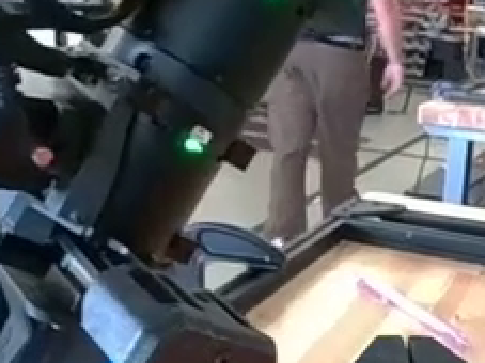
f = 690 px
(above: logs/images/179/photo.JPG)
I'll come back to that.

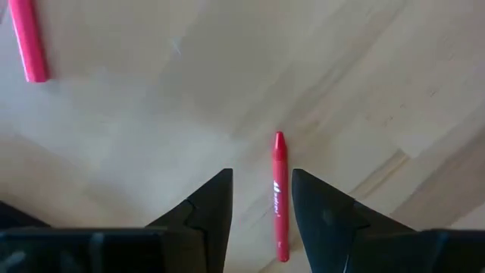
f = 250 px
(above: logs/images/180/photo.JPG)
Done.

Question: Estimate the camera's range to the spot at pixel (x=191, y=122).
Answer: 0.127 m

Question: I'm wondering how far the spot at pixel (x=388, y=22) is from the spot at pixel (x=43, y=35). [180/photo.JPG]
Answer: 0.155 m

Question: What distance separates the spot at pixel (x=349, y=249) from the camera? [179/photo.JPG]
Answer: 0.654 m

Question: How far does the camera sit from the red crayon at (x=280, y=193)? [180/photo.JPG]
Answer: 0.143 m

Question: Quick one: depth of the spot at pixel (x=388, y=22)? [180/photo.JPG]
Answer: 0.108 m

